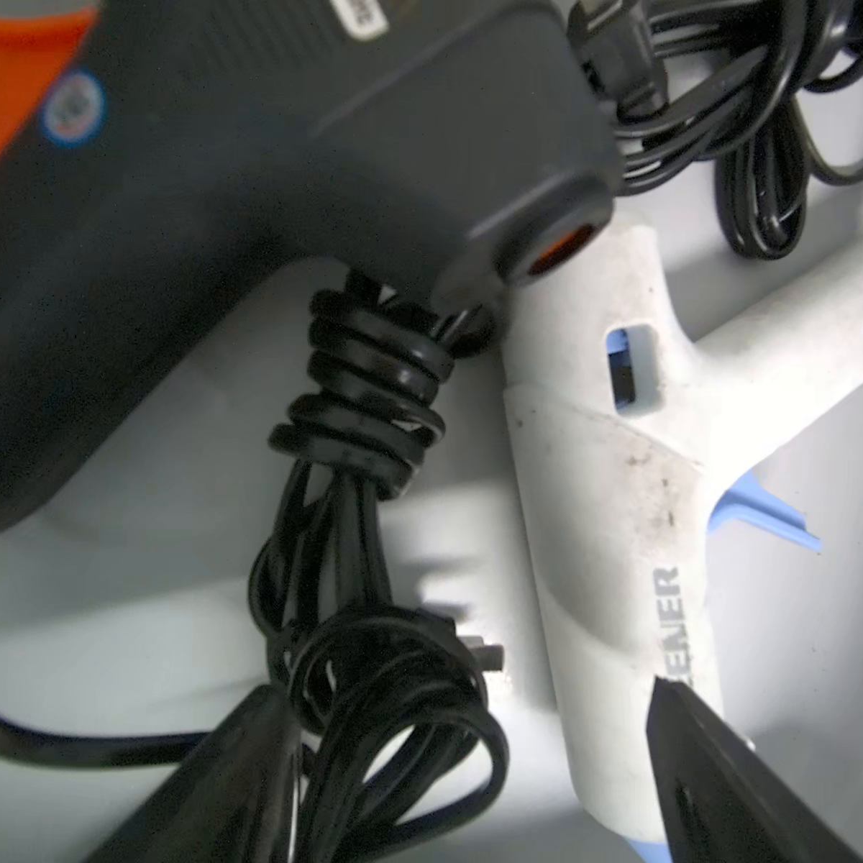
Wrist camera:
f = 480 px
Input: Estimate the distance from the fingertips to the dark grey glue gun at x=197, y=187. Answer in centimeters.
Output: 9.4 centimeters
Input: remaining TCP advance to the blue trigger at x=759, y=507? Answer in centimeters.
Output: 5.3 centimeters
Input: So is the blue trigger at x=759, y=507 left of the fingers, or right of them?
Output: right
